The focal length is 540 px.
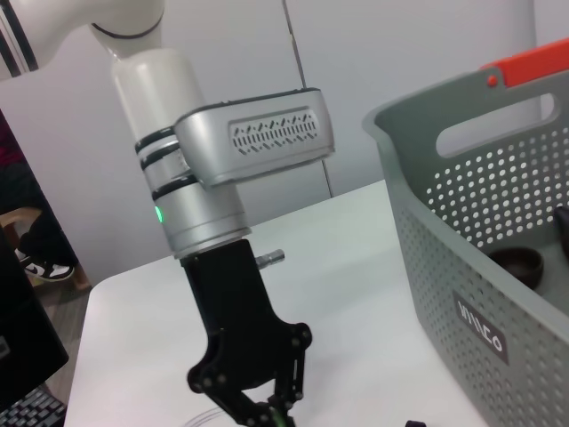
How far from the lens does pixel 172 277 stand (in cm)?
67.1

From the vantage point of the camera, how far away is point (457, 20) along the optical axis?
0.730 m

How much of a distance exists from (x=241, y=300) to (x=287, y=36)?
444 millimetres

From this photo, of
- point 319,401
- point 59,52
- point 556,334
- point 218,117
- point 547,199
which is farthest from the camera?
point 59,52

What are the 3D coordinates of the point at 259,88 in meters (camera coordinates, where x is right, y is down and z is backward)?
(-0.041, -0.171, -0.717)

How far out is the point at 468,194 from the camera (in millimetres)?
478

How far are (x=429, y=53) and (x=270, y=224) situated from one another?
319mm

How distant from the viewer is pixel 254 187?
78.0cm

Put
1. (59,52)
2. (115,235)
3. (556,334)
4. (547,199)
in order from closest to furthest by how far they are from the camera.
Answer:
(556,334)
(547,199)
(59,52)
(115,235)

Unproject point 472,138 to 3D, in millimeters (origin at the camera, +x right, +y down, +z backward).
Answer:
(273, -118, -811)

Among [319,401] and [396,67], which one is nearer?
[319,401]

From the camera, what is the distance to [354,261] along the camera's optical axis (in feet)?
1.929

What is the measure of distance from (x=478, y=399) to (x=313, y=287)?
0.757 ft

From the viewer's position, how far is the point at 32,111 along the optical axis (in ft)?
2.256

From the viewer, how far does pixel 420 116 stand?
17.25 inches

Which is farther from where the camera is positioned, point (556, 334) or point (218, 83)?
point (218, 83)

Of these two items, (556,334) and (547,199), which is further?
(547,199)

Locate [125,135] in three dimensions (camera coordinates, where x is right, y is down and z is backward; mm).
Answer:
(-217, -108, -717)

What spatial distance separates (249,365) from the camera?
0.354 meters

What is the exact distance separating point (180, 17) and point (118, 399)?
442 millimetres

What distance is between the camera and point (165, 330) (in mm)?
573

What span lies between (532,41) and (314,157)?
56.4cm

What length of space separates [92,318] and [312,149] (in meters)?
0.413
